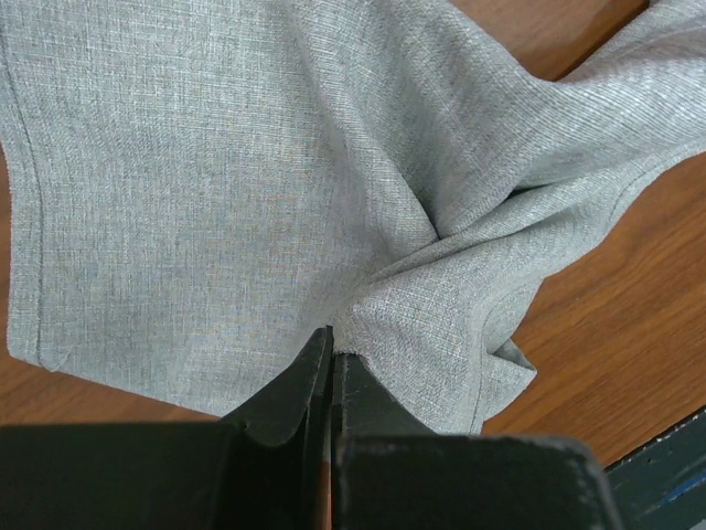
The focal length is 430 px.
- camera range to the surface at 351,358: 11.3 cm.
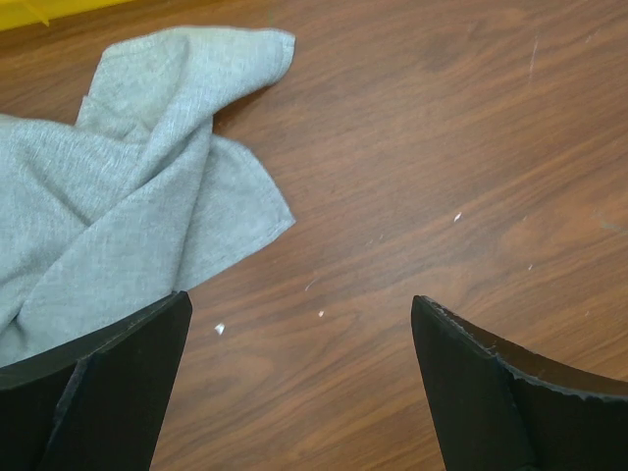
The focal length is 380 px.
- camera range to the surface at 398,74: 33.4 cm.
